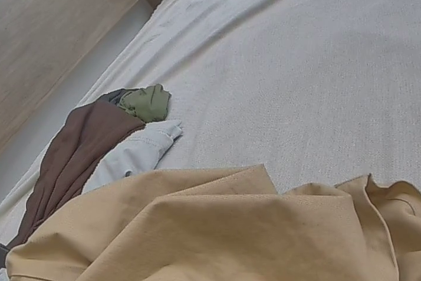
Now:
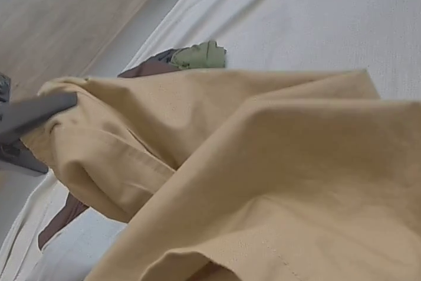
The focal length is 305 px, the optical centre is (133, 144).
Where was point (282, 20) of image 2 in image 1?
[222, 70]
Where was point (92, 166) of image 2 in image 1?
moved
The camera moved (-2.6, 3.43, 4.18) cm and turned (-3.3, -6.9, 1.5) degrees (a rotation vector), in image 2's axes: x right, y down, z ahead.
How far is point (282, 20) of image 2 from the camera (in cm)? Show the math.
Match in image 1: (222, 70)
Lens distortion: too large to triangulate
Depth ≈ 41.4 cm
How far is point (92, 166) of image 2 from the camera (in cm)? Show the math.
Match in image 1: it moved, so can't triangulate
Depth ≈ 17.9 cm
